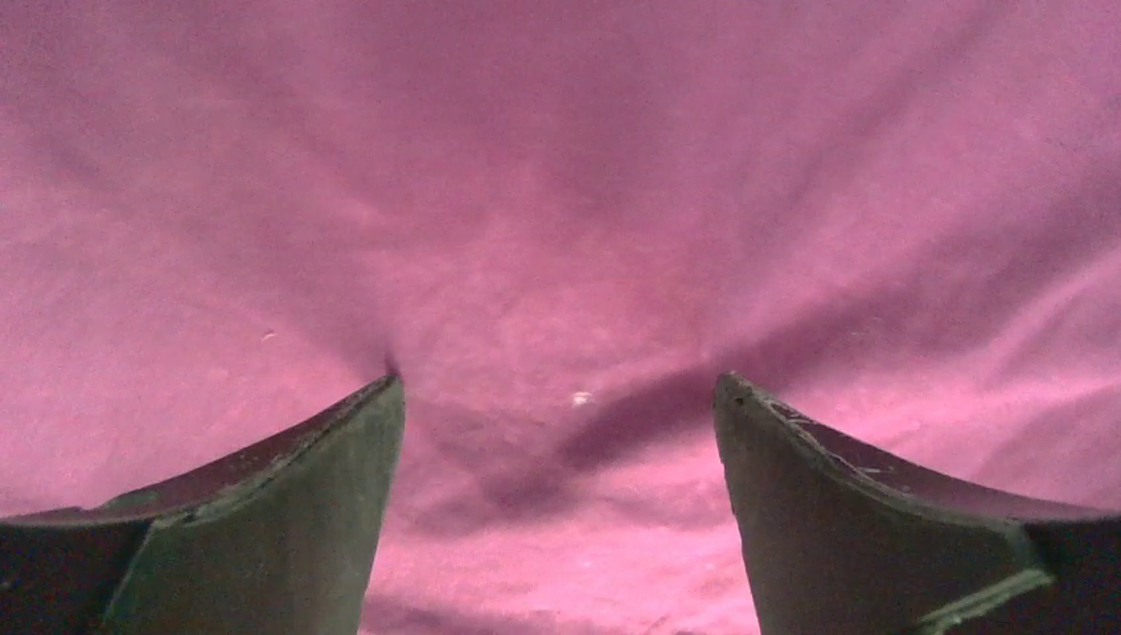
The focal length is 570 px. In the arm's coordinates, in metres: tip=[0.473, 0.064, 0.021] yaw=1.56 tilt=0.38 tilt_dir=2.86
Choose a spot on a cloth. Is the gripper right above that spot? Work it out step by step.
Cloth: pixel (590, 201)
Going straight down, the gripper lands at: (555, 379)
Gap right in the image: about 0.008 m
Gap up in the image: about 0.049 m
Image right, in the arm's axes = (cos(yaw), sin(yaw)) = (cos(1.56), sin(1.56)) = (0.011, 1.000)
Image up, in the arm's axes = (-sin(yaw), cos(yaw)) = (-1.000, 0.011)
Move = gap right * image right + gap up * image up = 0.008 * (0.011, 1.000) + 0.049 * (-1.000, 0.011) = (-0.049, 0.009) m
Target = tip + move = (0.473, 0.064) + (-0.049, 0.009) = (0.424, 0.073) m
Distance to move = sqrt((-0.049)^2 + 0.009^2) = 0.050 m
Lined up (within 0.02 m)? 0.050 >= 0.02, so no
